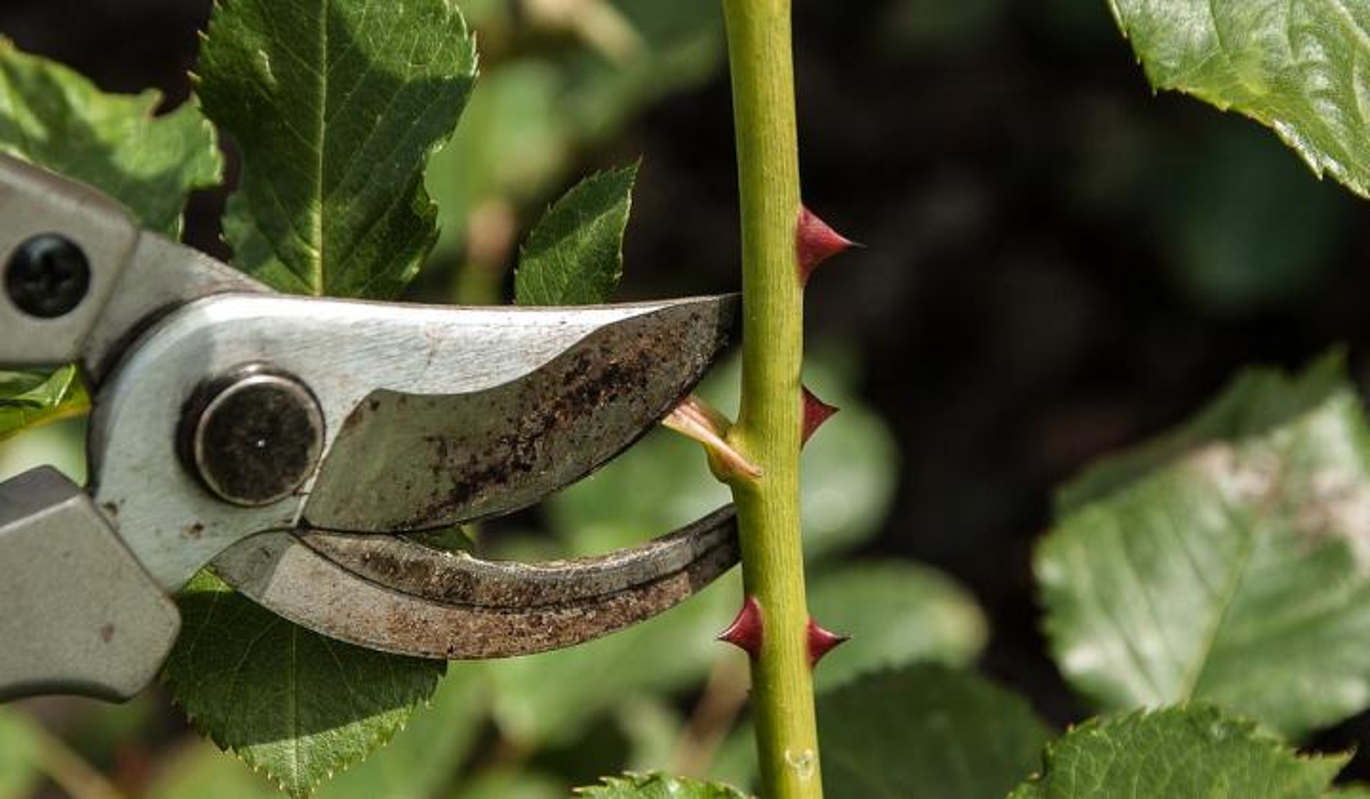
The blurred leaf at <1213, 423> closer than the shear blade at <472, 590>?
no

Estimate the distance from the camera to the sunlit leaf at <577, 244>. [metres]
0.315

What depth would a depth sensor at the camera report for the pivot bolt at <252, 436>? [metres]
0.300

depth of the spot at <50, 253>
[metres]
0.289

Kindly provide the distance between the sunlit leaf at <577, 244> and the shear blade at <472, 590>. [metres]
0.042

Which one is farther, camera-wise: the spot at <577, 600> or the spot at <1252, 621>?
spot at <1252, 621>

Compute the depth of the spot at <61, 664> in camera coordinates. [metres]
0.300

